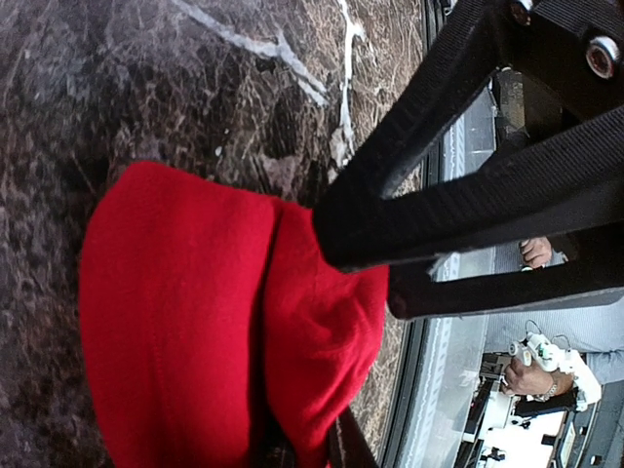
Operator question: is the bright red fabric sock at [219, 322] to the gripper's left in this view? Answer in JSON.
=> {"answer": true}
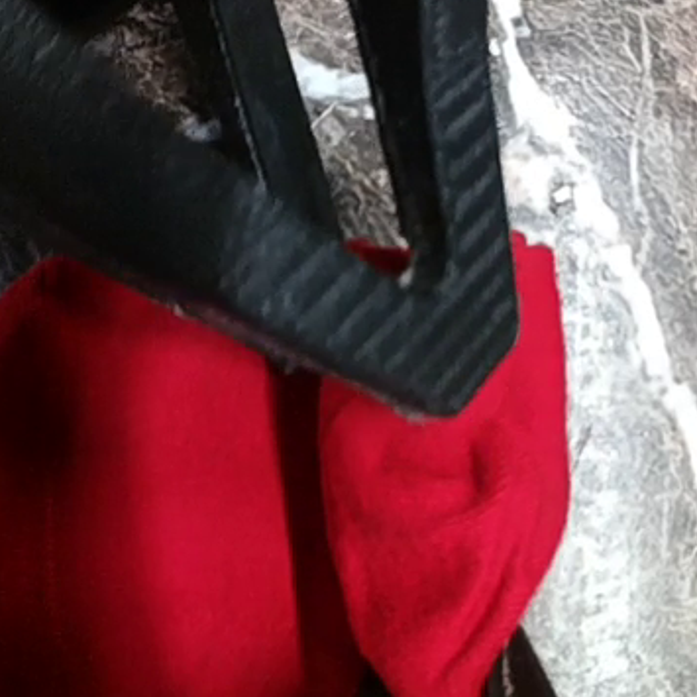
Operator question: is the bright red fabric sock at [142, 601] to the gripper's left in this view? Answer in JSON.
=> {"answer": true}
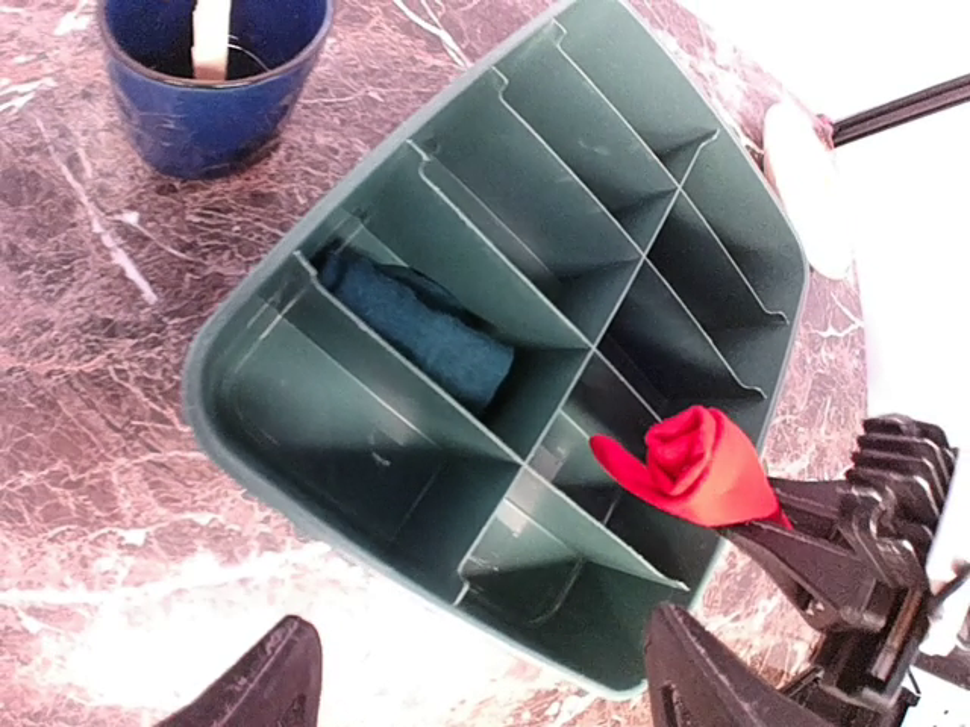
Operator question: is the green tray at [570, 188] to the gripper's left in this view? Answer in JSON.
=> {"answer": false}
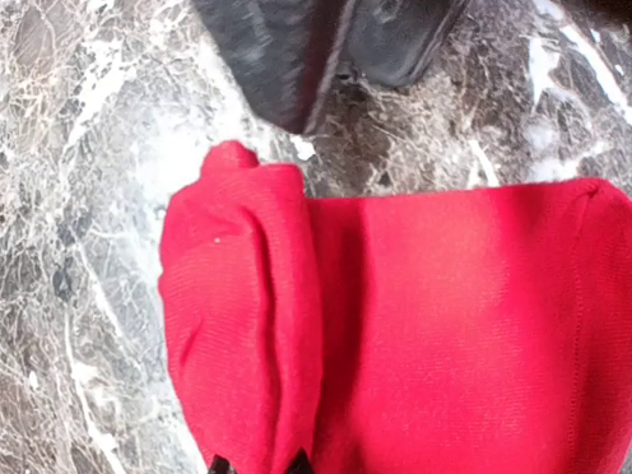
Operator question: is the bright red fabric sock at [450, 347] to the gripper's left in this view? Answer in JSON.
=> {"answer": false}
